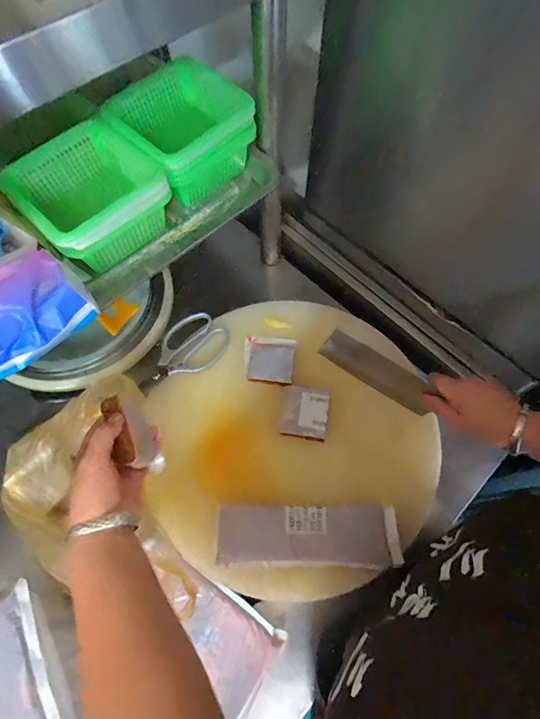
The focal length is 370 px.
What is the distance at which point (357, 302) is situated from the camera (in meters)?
0.667

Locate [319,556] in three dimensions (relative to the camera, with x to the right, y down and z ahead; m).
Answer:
(0.058, 0.235, 0.438)

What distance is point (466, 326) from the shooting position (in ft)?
1.880

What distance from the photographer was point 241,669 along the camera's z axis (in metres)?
0.444

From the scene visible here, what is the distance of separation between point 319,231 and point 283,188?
0.341 feet

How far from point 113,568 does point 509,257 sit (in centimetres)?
53.3

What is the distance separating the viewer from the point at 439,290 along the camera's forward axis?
1.859 ft

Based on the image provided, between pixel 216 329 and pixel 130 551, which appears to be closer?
pixel 130 551

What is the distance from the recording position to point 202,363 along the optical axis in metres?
0.561

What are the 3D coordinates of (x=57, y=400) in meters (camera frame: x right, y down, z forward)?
(-0.316, 0.062, 0.548)

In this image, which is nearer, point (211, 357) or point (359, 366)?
point (359, 366)

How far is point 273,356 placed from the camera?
1.814ft

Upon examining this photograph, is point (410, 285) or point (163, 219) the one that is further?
point (410, 285)

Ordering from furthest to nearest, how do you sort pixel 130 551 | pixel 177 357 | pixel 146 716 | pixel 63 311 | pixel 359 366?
pixel 177 357 → pixel 359 366 → pixel 63 311 → pixel 130 551 → pixel 146 716

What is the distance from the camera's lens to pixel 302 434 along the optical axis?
496 millimetres

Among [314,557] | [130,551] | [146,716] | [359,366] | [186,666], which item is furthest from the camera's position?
[359,366]

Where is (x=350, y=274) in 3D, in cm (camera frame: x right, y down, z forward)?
(14.8, -15.5, 67.1)

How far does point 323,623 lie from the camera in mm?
485

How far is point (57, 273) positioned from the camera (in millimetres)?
361

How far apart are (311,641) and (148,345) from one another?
47.8 centimetres

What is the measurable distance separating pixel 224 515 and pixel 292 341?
268mm

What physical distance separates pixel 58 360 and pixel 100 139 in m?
0.307

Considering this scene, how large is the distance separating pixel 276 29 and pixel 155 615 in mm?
575
